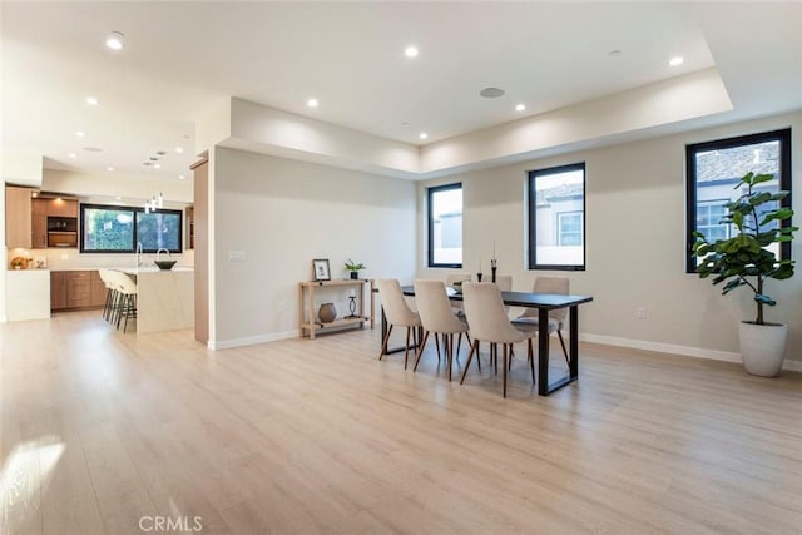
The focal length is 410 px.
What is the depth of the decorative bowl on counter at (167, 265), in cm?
659.0
